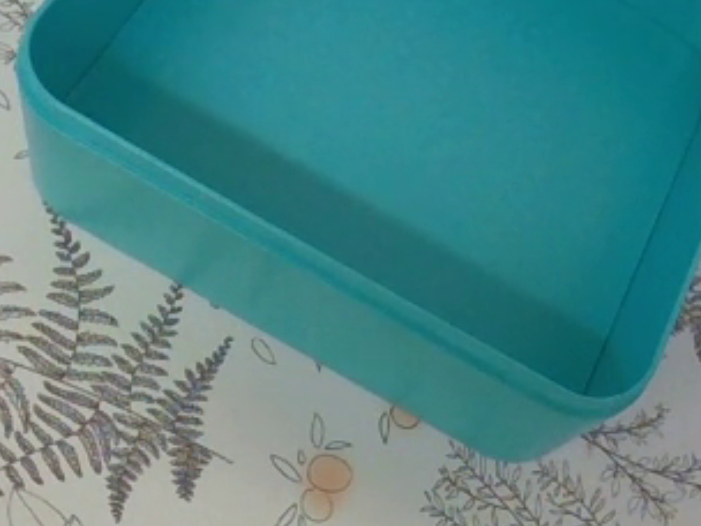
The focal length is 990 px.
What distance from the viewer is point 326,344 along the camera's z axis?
0.28m

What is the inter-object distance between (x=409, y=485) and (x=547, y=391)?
2.47 inches

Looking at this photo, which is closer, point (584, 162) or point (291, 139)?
point (291, 139)

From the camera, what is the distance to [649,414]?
312 mm

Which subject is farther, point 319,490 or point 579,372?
point 579,372

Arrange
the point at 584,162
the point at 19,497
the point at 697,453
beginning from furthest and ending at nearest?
the point at 584,162 > the point at 697,453 > the point at 19,497

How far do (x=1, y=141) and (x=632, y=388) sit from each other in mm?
196

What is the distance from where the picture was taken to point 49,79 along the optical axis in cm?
28.4

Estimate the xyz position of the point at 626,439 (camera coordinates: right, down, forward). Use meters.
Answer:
(0.087, 0.056, 0.307)

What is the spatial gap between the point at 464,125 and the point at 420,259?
0.05m

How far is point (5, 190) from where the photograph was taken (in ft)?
0.97

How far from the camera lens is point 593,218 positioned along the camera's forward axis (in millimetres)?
336

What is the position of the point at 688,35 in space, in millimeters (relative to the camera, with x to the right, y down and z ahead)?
(125, -83, 370)

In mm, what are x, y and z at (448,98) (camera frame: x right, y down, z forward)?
(33, -55, 341)

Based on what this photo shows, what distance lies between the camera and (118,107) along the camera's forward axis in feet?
1.03

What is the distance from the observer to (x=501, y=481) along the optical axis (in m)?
0.29

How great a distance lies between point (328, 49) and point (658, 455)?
0.561 ft

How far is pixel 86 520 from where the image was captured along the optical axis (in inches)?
10.34

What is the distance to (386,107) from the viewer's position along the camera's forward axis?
334 mm

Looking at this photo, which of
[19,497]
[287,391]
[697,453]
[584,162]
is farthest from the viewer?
[584,162]

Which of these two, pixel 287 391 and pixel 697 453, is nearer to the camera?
pixel 287 391

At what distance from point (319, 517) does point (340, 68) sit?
149 mm

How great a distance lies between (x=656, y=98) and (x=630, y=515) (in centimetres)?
15.3
